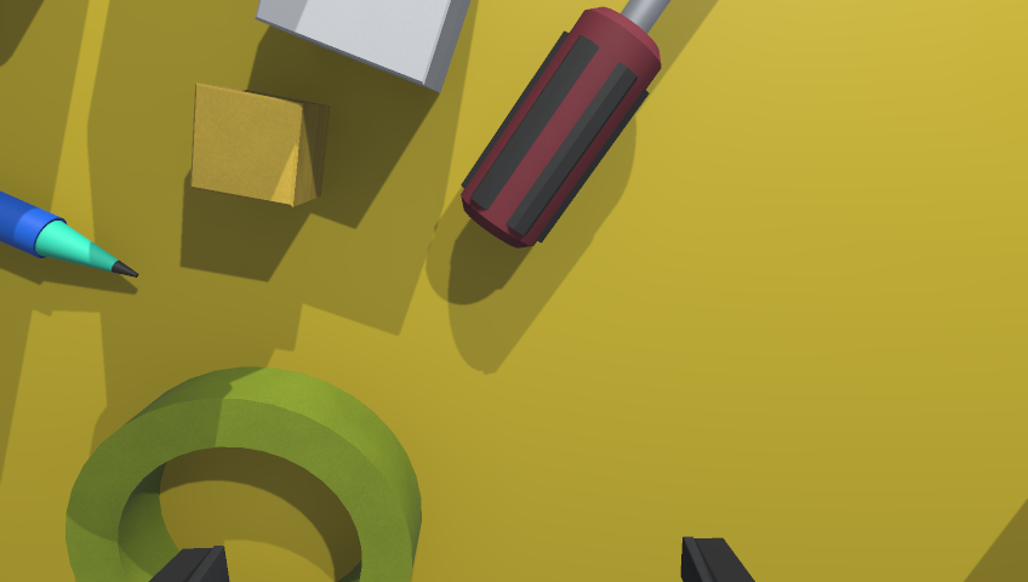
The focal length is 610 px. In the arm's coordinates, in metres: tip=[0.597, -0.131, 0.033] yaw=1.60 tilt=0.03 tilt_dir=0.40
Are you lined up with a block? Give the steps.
Block: pixel (257, 144)
Going straight down, the gripper lands at: (479, 335)
Offset right in the picture ≈ -0.054 m
Offset up in the picture ≈ 0.063 m
Picture right, in the arm's axes = (cos(yaw), sin(yaw)) = (cos(1.60), sin(1.60)) = (-0.029, 1.000)
Picture up, in the arm's axes = (-sin(yaw), cos(yaw)) = (-1.000, -0.029)
Move = offset right · picture right + offset up · picture up = -0.054 · (-0.029, 1.000) + 0.063 · (-1.000, -0.029) = (-0.061, -0.056) m
Target = tip + move = (0.597, -0.131) + (-0.061, -0.056) = (0.536, -0.187) m
Length of the move = √((-0.061)² + (-0.056)²) = 0.083 m
Lined up (within 0.02 m)? 0.083 ≥ 0.02, so no
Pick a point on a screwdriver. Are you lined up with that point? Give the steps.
Screwdriver: pixel (564, 123)
Going straight down, the gripper lands at: (479, 335)
Offset right in the picture ≈ 0.025 m
Offset up in the picture ≈ 0.066 m
Picture right, in the arm's axes = (cos(yaw), sin(yaw)) = (cos(1.60), sin(1.60)) = (-0.029, 1.000)
Picture up, in the arm's axes = (-sin(yaw), cos(yaw)) = (-1.000, -0.029)
Move = offset right · picture right + offset up · picture up = 0.025 · (-0.029, 1.000) + 0.066 · (-1.000, -0.029) = (-0.067, 0.023) m
Target = tip + move = (0.597, -0.131) + (-0.067, 0.023) = (0.530, -0.108) m
Length of the move = √((-0.067)² + 0.023²) = 0.071 m
Lined up (within 0.02 m)? 0.071 ≥ 0.02, so no
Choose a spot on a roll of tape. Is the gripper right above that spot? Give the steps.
Roll of tape: pixel (253, 417)
Going straight down, the gripper lands at: (479, 335)
Offset right in the picture ≈ -0.066 m
Offset up in the picture ≈ -0.016 m
Picture right, in the arm's axes = (cos(yaw), sin(yaw)) = (cos(1.60), sin(1.60)) = (-0.029, 1.000)
Picture up, in the arm's axes = (-sin(yaw), cos(yaw)) = (-1.000, -0.029)
Move = offset right · picture right + offset up · picture up = -0.066 · (-0.029, 1.000) + (-0.016) · (-1.000, -0.029) = (0.018, -0.066) m
Target = tip + move = (0.597, -0.131) + (0.018, -0.066) = (0.615, -0.197) m
Length of the move = √(0.018² + (-0.066)²) = 0.068 m
Lined up (within 0.02 m)? 0.068 ≥ 0.02, so no
